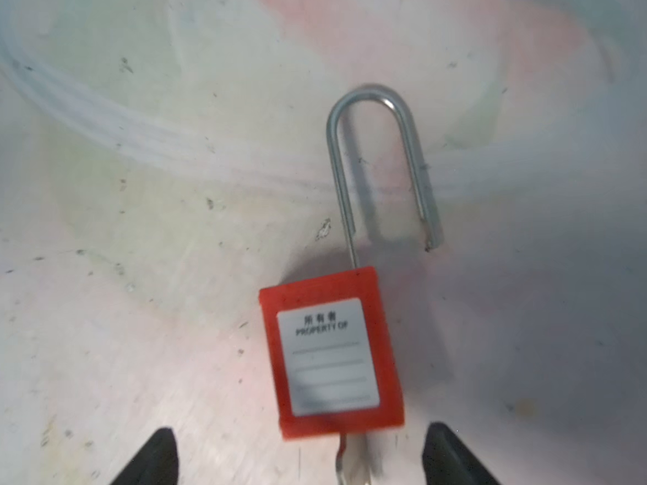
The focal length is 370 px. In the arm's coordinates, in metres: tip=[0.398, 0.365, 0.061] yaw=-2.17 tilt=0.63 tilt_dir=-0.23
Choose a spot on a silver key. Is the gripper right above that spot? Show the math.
Silver key: at (353, 482)
Spot straight below the gripper: (310, 414)
Gap right in the image ≈ 0.011 m
Gap up in the image ≈ -0.024 m
Image right, in the arm's axes = (cos(yaw), sin(yaw)) = (cos(-2.17), sin(-2.17)) = (-0.564, -0.826)
Image up, in the arm's axes = (-sin(yaw), cos(yaw)) = (0.826, -0.564)
Move = gap right × image right + gap up × image up = 0.011 × (-0.564, -0.826) + (-0.024) × (0.826, -0.564) = (-0.026, 0.004) m
New position = tip + move = (0.398, 0.365) + (-0.026, 0.004) = (0.372, 0.369) m
Distance to move = √((-0.026)² + 0.004²) = 0.026 m
Lined up (within 0.02 m)? 0.026 ≥ 0.02, so no
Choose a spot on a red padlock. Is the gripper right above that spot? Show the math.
Red padlock: at (332, 355)
Spot straight below the gripper: (310, 414)
Gap right in the image ≈ 0.008 m
Gap up in the image ≈ 0.017 m
Image right, in the arm's axes = (cos(yaw), sin(yaw)) = (cos(-2.17), sin(-2.17)) = (-0.564, -0.826)
Image up, in the arm's axes = (-sin(yaw), cos(yaw)) = (0.826, -0.564)
Move = gap right × image right + gap up × image up = 0.008 × (-0.564, -0.826) + 0.017 × (0.826, -0.564) = (0.010, -0.016) m
New position = tip + move = (0.398, 0.365) + (0.010, -0.016) = (0.408, 0.349) m
Distance to move = √(0.010² + (-0.016)²) = 0.019 m
Lined up (within 0.02 m)? 0.019 < 0.02, so yes
